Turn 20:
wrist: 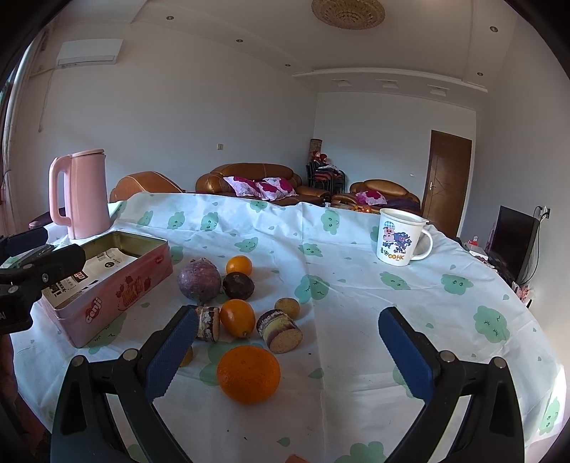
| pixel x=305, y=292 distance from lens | 275 mm |
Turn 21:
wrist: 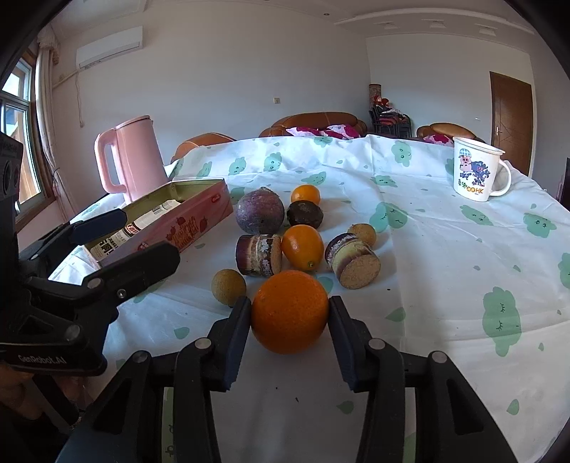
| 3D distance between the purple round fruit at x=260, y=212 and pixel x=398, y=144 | 361 mm |
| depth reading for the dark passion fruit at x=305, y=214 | 225 mm |
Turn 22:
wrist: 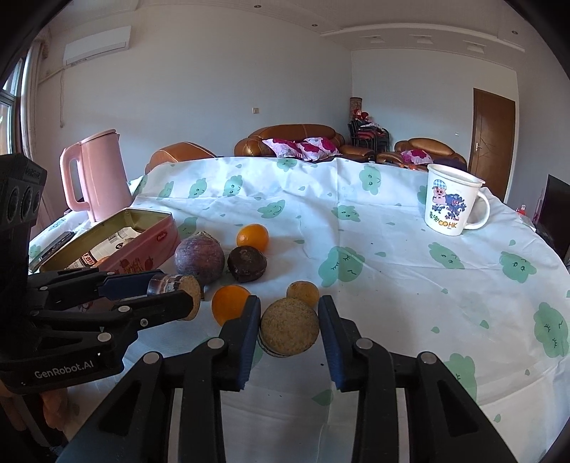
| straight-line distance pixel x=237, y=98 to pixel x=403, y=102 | 3065 mm |
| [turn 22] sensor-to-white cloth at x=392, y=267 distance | 220 mm |
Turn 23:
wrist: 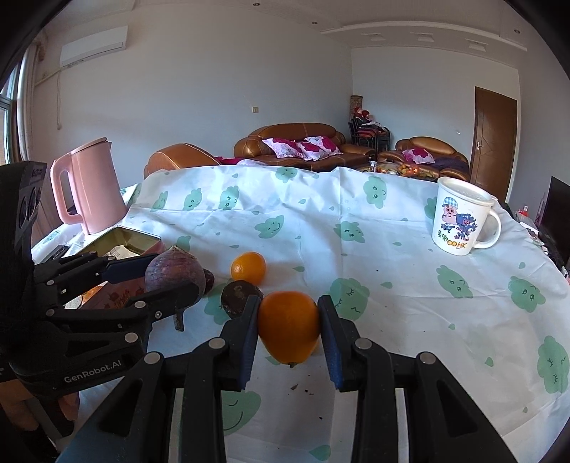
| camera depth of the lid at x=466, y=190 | 244 mm |
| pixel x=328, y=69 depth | 3045 mm |
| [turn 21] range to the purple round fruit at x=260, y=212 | 207 mm |
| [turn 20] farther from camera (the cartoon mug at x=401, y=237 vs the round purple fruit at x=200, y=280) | The cartoon mug |
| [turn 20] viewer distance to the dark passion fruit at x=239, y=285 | 253 mm |
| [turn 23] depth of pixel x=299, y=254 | 277 mm |
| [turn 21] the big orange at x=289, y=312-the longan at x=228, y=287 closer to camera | The big orange |
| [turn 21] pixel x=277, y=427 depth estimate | 81 mm |
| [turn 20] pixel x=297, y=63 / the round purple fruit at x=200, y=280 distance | 4231 mm |
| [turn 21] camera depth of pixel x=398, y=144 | 382 mm |
